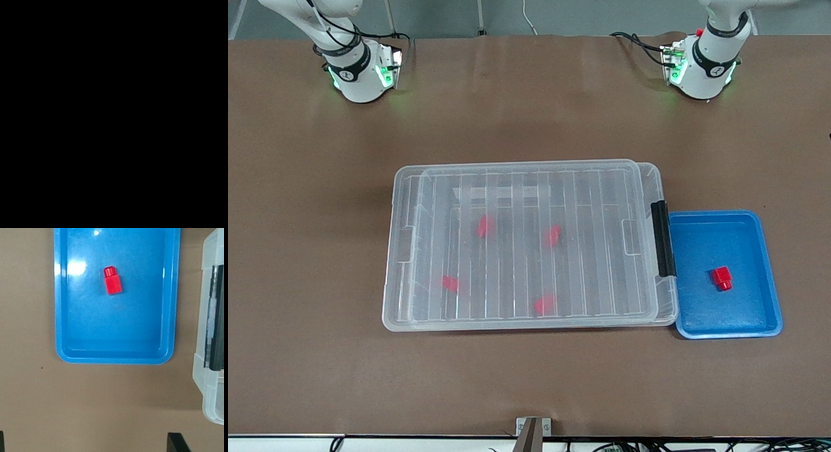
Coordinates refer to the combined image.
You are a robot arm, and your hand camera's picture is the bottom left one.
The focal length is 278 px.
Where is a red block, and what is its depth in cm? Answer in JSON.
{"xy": [113, 281], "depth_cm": 59.3}
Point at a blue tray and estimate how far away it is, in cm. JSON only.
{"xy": [60, 285], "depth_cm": 60.5}
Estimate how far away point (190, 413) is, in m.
0.679
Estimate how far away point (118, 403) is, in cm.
67.8
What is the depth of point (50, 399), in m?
0.679
